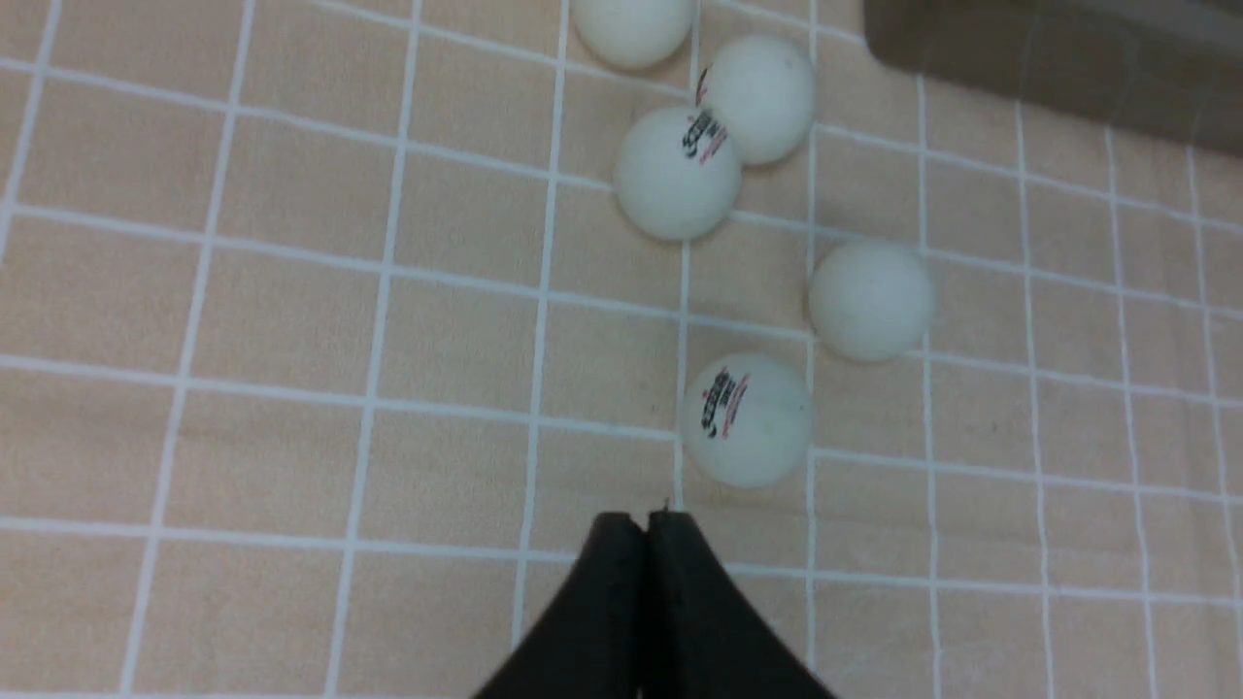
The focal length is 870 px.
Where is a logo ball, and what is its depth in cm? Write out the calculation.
Pixel: (748, 419)
Edges: (741, 488), (752, 352)
Apparent size = sqrt((752 - 741)**2 + (488 - 352)**2) = 136 px
Real size ~ 3.9 cm
Distance = focal length * real size / apparent size = 870 * 3.9 / 136 = 24.9 cm
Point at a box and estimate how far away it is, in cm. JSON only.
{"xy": [1058, 58], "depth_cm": 30.3}
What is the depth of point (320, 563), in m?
0.229
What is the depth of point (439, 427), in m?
0.247
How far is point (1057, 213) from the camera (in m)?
0.352
